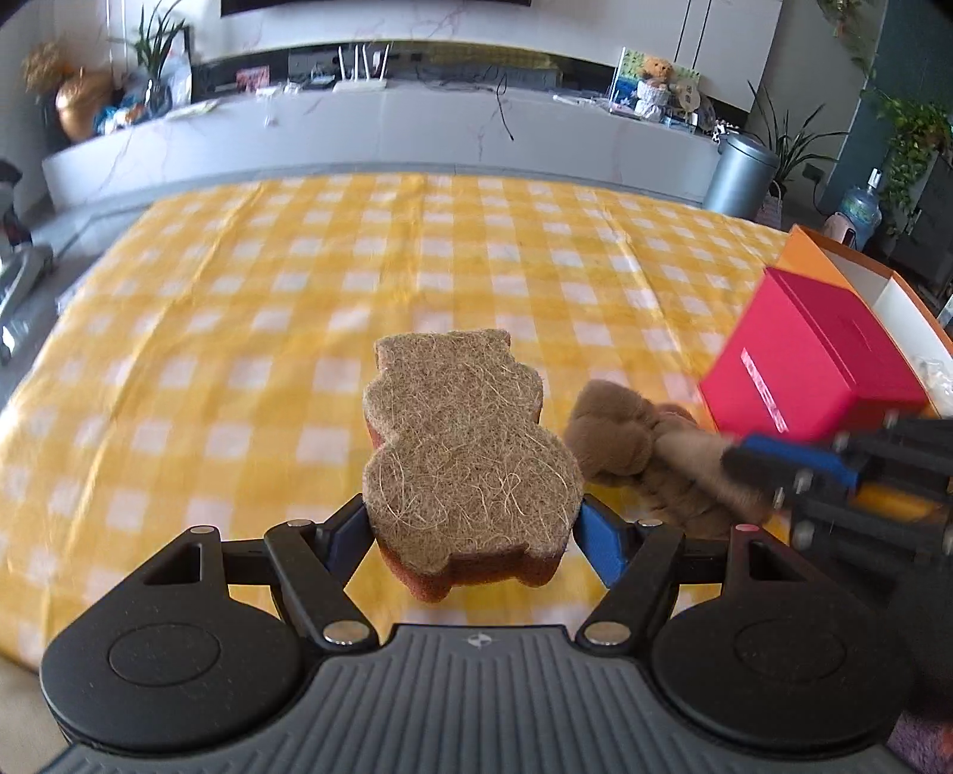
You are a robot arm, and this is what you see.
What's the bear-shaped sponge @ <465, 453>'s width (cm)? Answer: Something like 6.5 cm.
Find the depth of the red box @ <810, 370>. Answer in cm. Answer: I'd say 20.3 cm.
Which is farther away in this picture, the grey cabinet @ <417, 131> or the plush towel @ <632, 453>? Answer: That would be the grey cabinet.
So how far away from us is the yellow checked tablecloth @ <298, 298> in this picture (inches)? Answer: Somewhere near 13.0 in.
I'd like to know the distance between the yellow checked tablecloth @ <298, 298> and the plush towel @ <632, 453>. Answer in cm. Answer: Best guess: 27.4 cm.
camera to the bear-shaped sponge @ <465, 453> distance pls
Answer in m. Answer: Around 0.140 m.
